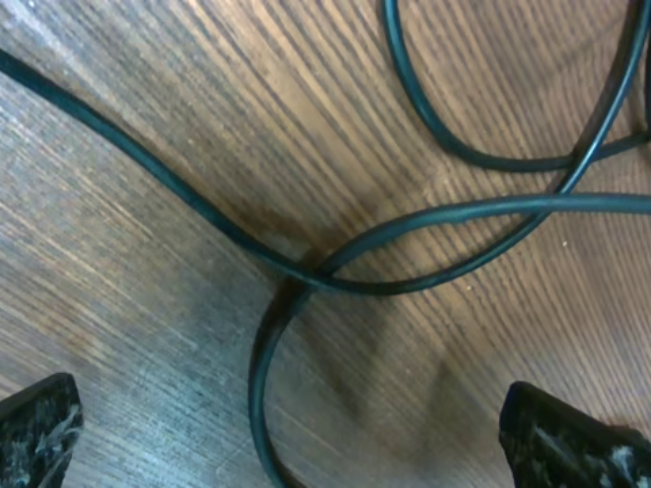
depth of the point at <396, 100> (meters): 0.10
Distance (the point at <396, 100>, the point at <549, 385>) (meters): 0.12
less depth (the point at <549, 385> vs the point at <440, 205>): point at <440, 205>
